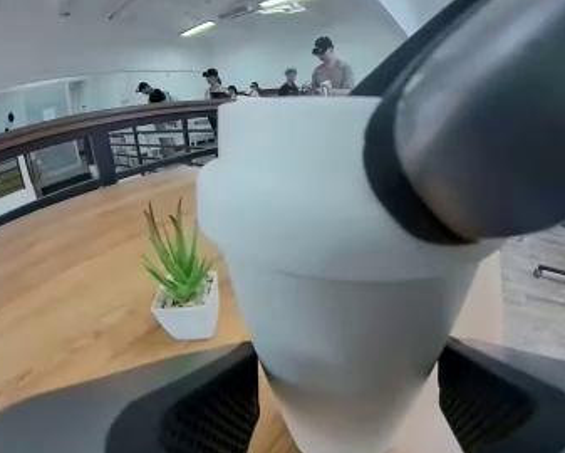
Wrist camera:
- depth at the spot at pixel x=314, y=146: 4 cm
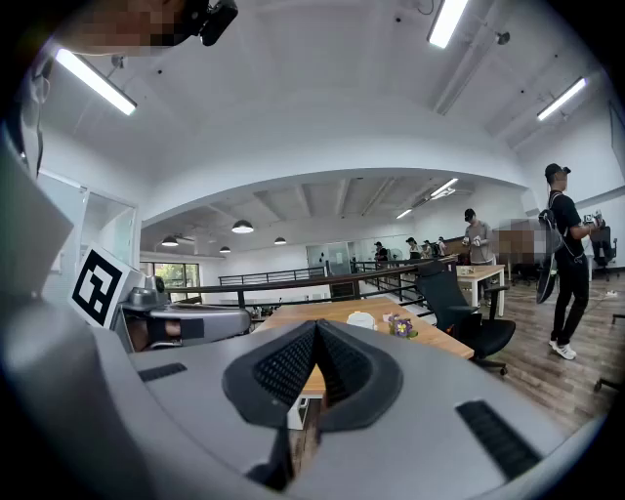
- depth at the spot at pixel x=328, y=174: 156 cm
